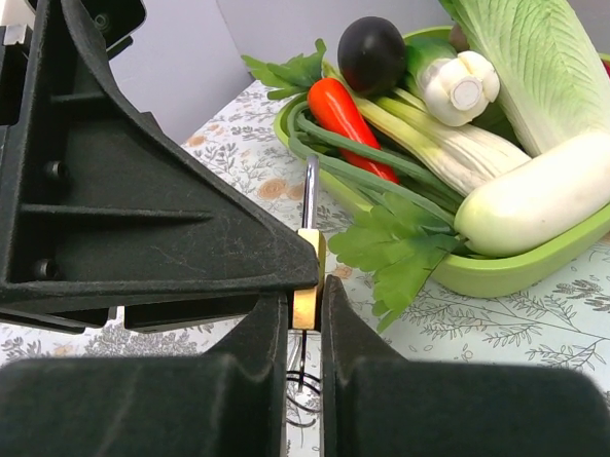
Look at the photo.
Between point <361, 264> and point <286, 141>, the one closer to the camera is point <361, 264>.
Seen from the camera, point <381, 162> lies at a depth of 413 millimetres.
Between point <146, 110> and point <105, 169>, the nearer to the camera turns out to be point <105, 169>.
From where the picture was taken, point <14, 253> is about 100 millimetres away.
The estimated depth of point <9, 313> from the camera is 111 millimetres.
